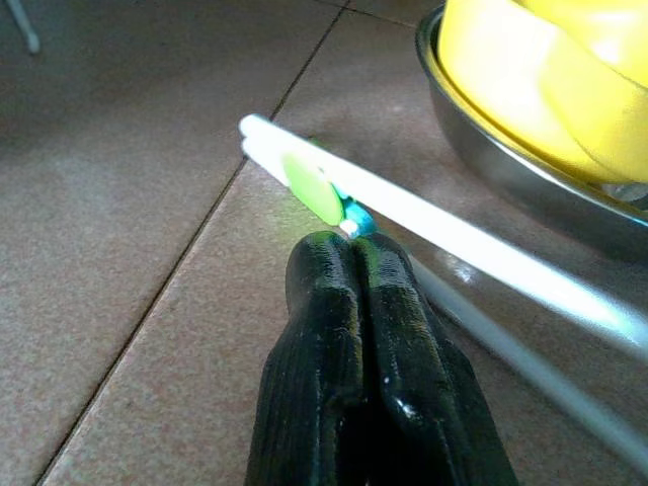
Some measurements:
(1) depth from camera for the surface at (316, 270)
[centimetres]
Solution: 8.2 cm.
(2) Work out how far the surface at (109, 162) is from the surface at (91, 168). [centimetres]
Solution: I'd say 0.6 cm.
(3) Does the camera see the surface at (109, 162) from a shorter distance than the surface at (113, 447)?
Solution: nope
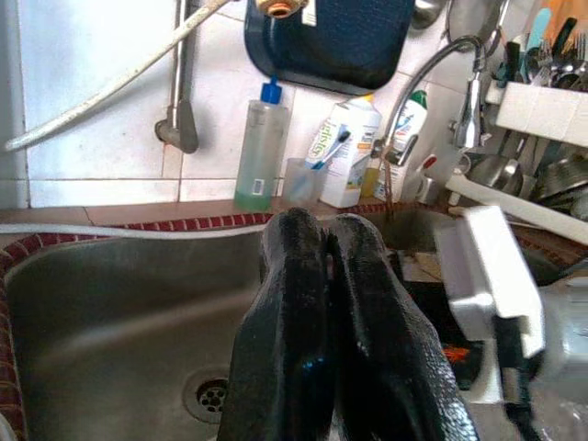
(4) depth from camera for the surface at (59, 289)
[centimetres]
Solution: 40.9 cm.
(5) Work out how far the surface at (346, 108) is from the surface at (276, 35). [centimetres]
Solution: I'd say 18.7 cm.
(6) Does the camera see the surface at (562, 16) from a shorter distance than the surface at (70, 408)?
Solution: nope
